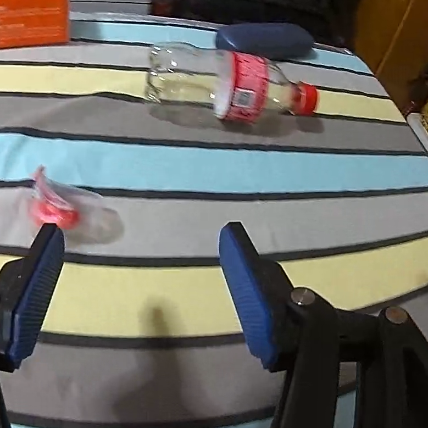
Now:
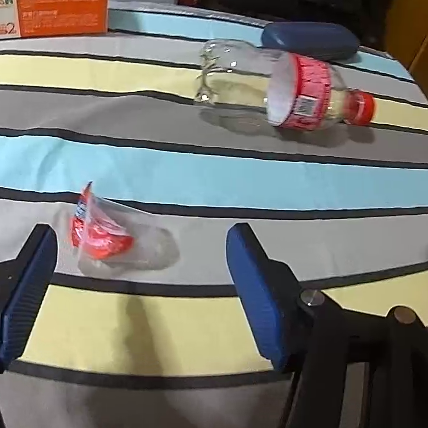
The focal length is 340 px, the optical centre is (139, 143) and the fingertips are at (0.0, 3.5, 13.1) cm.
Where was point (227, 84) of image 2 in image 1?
[175, 83]
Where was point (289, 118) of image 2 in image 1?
[230, 111]
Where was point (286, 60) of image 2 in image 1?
[228, 58]
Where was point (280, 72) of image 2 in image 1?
[225, 70]
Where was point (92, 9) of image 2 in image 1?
[55, 21]
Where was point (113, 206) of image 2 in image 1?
[67, 190]
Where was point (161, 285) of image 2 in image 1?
[108, 256]
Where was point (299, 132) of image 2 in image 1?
[242, 123]
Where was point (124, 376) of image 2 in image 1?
[84, 336]
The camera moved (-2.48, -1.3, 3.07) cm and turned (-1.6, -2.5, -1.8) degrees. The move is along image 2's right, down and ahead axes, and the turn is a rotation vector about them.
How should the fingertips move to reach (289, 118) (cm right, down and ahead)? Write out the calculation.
In image 1: (230, 111)
Lens distortion: too large to triangulate
Depth by eye ≈ 23.4 cm
Right of the camera ≈ 11.1 cm
Down from the camera ≈ -1.8 cm
Offset = (right, down, depth) − fingertips = (11.1, -1.8, 23.4) − (0.0, 3.5, 13.1) = (11.1, -5.3, 10.3) cm
Between the fingers? no
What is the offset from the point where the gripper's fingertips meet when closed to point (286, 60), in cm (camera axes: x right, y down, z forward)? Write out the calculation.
In image 1: (228, 58)
Lens distortion: too large to triangulate
Depth by eye ≈ 22.9 cm
Right of the camera ≈ 10.8 cm
Down from the camera ≈ -6.2 cm
Offset = (right, down, depth) − fingertips = (10.8, -6.2, 22.9) − (0.0, 3.5, 13.1) = (10.8, -9.7, 9.8) cm
Between the fingers? no
